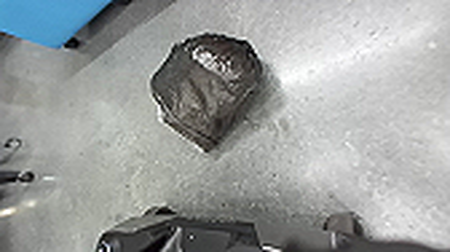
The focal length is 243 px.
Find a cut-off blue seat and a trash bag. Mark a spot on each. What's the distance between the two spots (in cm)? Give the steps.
Cut-off blue seat: pixel (49, 20), depth ≈ 109.6 cm
Trash bag: pixel (207, 94), depth ≈ 66.8 cm
Offset in the image plane ≈ 84.6 cm
Depth offset = 109.6 − 66.8 = 42.8 cm
Straight-line distance = √(offset in the image plane² + depth offset²) = √(84.6² + 42.8²) = 94.8 cm
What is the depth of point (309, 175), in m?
0.67
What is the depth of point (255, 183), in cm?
74.5
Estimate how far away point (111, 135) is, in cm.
114.1
